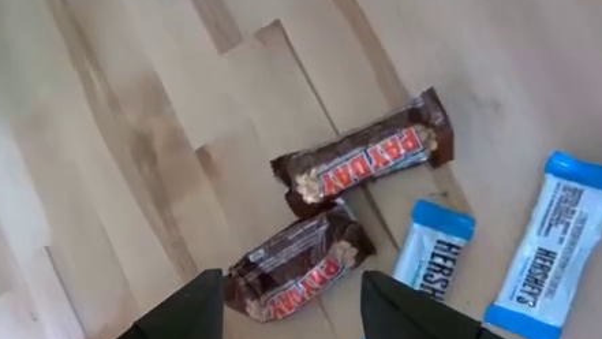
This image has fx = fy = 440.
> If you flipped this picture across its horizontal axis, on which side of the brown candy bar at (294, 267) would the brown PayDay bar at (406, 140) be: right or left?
right
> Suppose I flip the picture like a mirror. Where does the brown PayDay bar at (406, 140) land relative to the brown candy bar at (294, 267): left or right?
left
